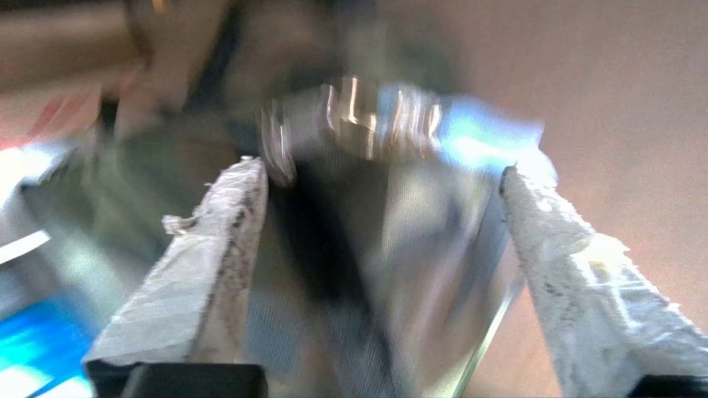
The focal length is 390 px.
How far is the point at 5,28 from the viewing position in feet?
1.160

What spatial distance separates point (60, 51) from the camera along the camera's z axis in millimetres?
385

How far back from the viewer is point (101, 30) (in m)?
0.418

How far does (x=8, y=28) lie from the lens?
35.5cm
